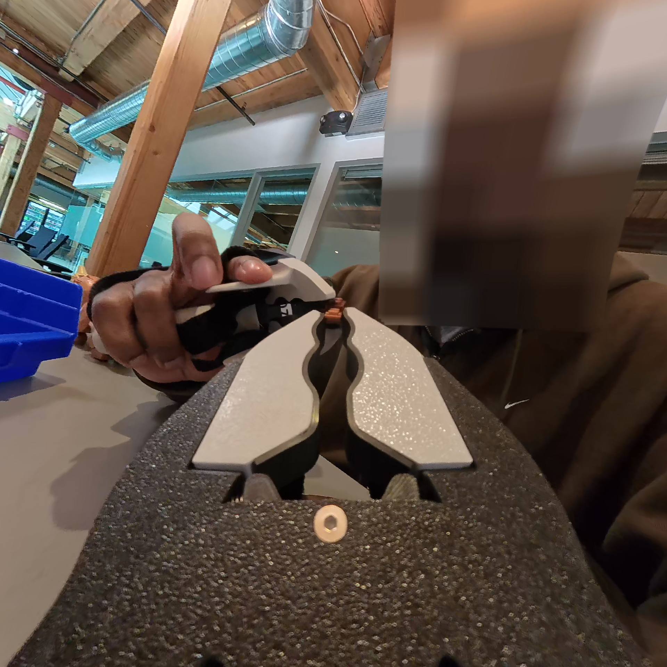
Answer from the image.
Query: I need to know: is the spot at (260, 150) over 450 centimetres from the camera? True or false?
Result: False.
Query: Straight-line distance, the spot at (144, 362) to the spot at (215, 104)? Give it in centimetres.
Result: Roughly 491.9 centimetres.
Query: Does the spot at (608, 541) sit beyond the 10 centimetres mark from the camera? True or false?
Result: True.
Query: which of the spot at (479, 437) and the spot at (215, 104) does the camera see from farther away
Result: The spot at (215, 104).
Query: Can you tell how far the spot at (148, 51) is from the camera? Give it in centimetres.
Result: Roughly 334.1 centimetres.
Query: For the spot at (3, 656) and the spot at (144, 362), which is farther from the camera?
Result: The spot at (144, 362).
